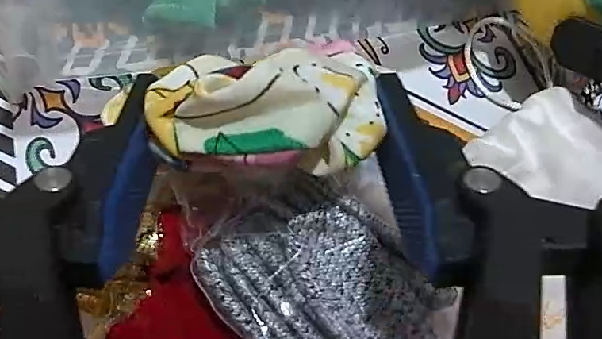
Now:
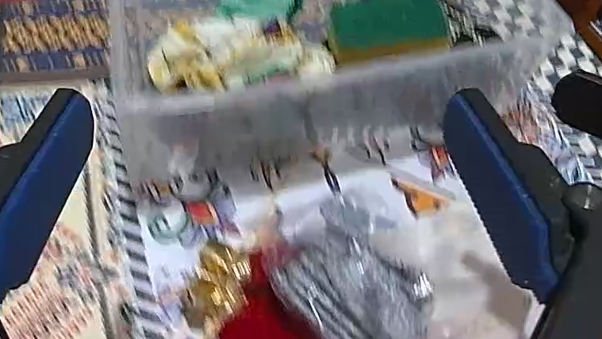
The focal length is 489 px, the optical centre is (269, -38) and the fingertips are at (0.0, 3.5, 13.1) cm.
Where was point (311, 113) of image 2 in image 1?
out of view
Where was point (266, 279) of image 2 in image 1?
[186, 258]
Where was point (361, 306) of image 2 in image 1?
[341, 315]
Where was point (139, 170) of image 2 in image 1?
[21, 71]
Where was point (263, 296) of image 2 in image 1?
[181, 285]
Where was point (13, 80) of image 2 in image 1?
out of view
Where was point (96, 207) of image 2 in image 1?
out of view
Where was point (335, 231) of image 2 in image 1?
[307, 188]
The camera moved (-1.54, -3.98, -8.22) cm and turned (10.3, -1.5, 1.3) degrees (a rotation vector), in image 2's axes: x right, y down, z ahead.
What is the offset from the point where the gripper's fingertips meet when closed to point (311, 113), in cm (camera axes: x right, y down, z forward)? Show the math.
Match in image 1: out of view, so can't triangulate
Estimated depth ≈ 21.9 cm
Right of the camera ≈ 1.9 cm
Down from the camera ≈ 7.0 cm
Offset = (right, down, depth) - fingertips = (1.9, 7.0, 21.9) - (0.0, 3.5, 13.1) = (1.9, 3.5, 8.8) cm
Between the fingers? no
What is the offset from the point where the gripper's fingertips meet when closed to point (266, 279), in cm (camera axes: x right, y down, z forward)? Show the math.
Match in image 1: (186, 258)
Lens distortion: too large to triangulate
Estimated depth ≈ 17.2 cm
Right of the camera ≈ -0.1 cm
Down from the camera ≈ 13.1 cm
Offset = (right, down, depth) - fingertips = (-0.1, 13.1, 17.2) - (0.0, 3.5, 13.1) = (-0.1, 9.6, 4.1) cm
Between the fingers? no
